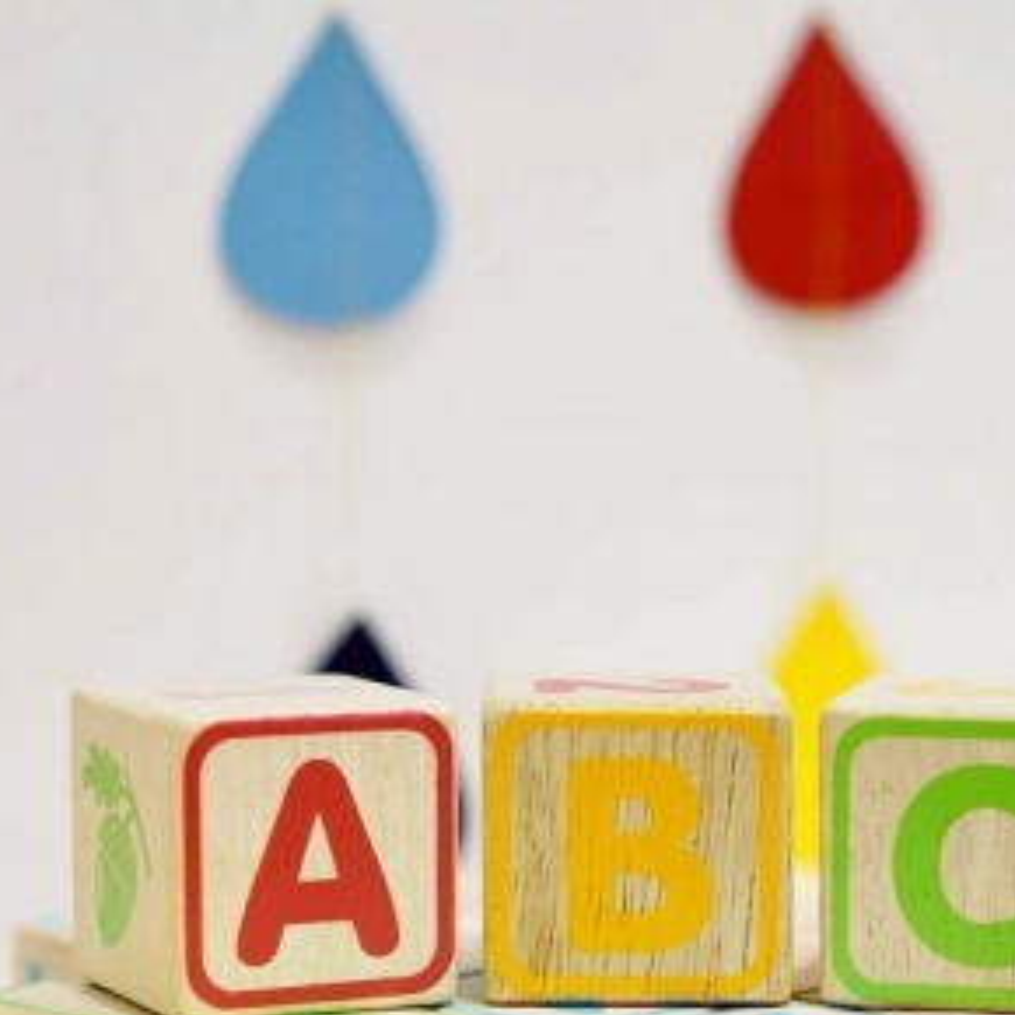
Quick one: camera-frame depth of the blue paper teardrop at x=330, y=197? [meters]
1.392 meters

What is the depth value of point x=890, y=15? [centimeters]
144.2 centimeters

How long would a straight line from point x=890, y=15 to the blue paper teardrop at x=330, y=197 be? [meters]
0.167 meters

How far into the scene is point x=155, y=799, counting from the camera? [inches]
44.3 inches

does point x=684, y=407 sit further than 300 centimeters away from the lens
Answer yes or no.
no

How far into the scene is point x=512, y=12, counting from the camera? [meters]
1.405 meters

